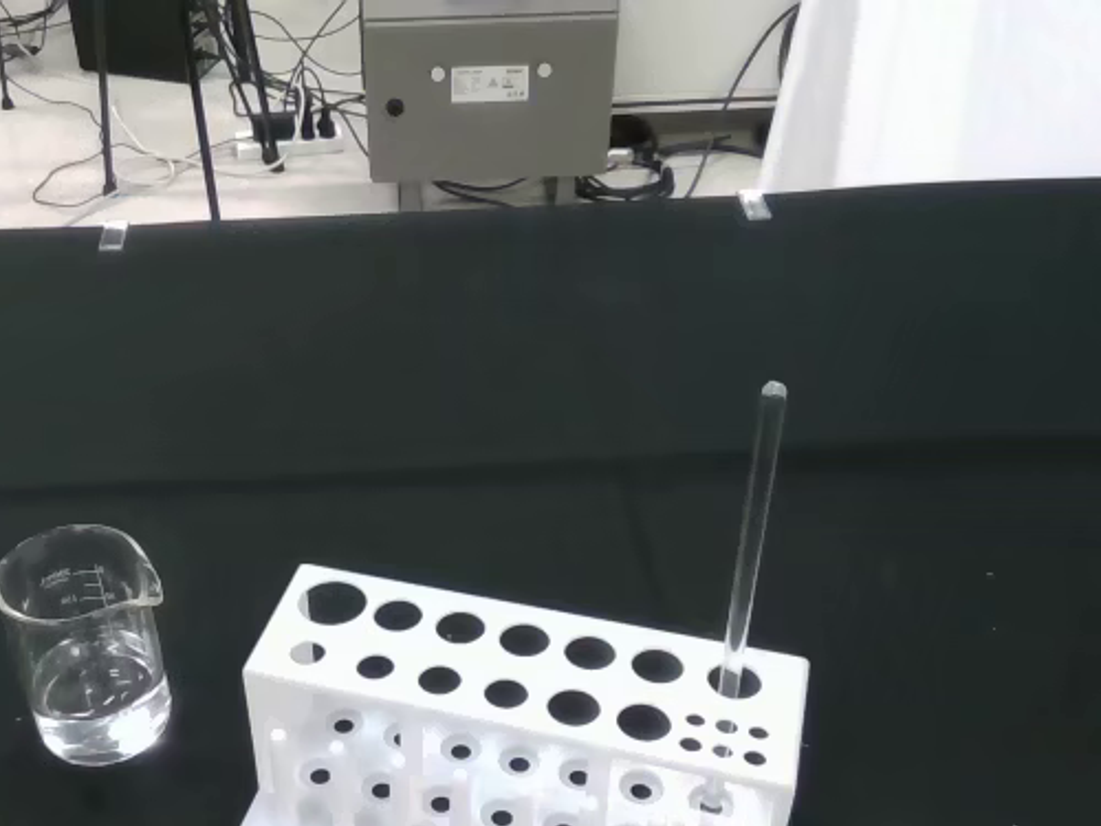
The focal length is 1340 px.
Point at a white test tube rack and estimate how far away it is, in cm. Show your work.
Position in the image: (531, 750)
Edge pixels: (250, 719), (786, 822)
Span in the image = √((786 − 250)² + (822 − 719)²) = 546 px
True span ≈ 22.7 cm
Depth = focal length × true span ÷ span in the image = 1340 × 22.7 ÷ 546 = 55.7 cm
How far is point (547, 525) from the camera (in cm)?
76.8
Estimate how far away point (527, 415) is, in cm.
85.0
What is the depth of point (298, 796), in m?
0.594
